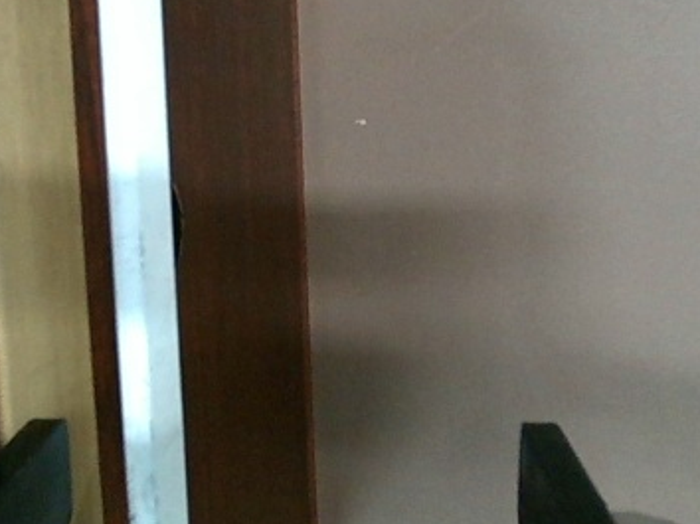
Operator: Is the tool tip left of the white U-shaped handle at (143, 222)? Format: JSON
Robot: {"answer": false}
